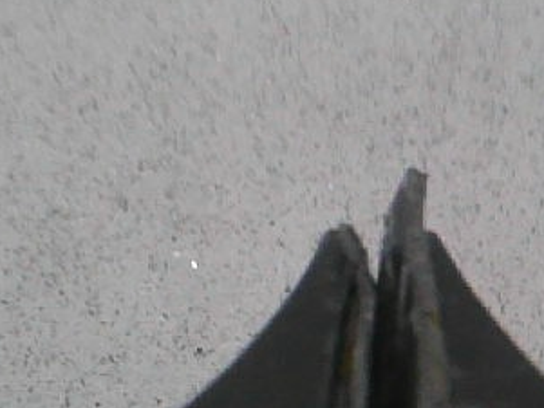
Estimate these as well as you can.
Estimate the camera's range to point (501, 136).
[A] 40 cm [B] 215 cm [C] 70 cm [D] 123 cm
[A] 40 cm
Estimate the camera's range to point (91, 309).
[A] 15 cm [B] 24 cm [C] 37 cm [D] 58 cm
[C] 37 cm
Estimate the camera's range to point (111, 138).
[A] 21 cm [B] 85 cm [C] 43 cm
[C] 43 cm
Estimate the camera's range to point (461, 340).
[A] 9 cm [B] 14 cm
[A] 9 cm
